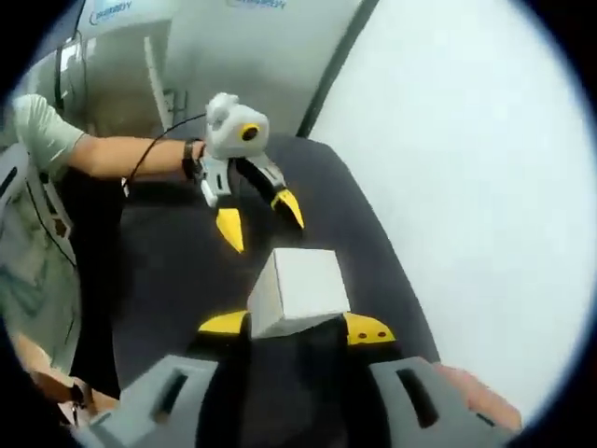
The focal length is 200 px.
* **the table @ (168, 280) range from camera:** 27.0 centimetres
* **pixel (187, 276) depth (from camera):** 29.0 centimetres
* **foreground pick, the white box @ (298, 287) vs pixel (208, 133):** the white box @ (298, 287)
* **pixel (446, 269) observed depth:** 38.9 centimetres
* **depth at pixel (435, 135):** 38.7 centimetres
* **pixel (462, 264) camera distance:** 34.9 centimetres
